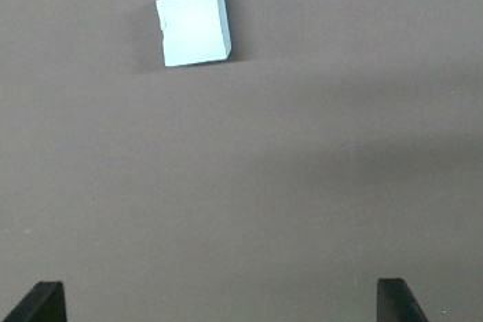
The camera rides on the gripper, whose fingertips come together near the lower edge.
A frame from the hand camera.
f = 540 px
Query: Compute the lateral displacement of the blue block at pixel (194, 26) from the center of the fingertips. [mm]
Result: left by 49
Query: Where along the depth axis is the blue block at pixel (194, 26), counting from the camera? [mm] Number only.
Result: 496
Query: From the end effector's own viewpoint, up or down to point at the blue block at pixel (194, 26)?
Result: up
